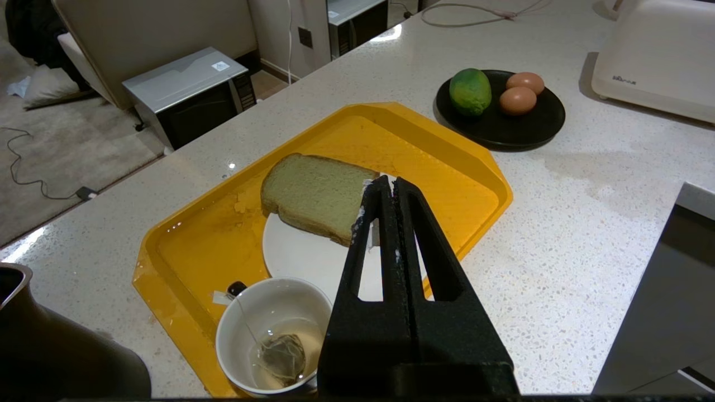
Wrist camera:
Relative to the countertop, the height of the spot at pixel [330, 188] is 3 cm.
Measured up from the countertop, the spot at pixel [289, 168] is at 4 cm.
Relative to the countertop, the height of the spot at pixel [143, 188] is 0 cm.
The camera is 37 cm above the countertop.
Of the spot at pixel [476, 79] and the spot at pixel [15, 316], the spot at pixel [476, 79] is lower.
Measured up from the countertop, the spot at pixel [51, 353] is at 12 cm.
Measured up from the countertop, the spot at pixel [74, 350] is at 10 cm.
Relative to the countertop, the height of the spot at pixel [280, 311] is 5 cm.
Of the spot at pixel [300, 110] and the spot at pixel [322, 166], the spot at pixel [322, 166] is higher.
